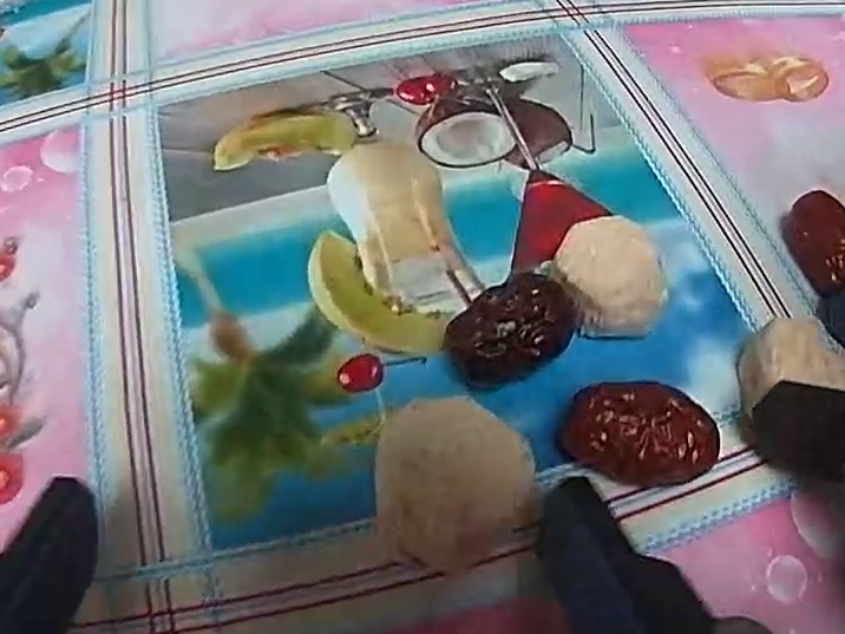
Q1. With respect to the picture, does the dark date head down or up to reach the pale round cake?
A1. down

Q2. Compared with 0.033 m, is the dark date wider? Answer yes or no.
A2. No.

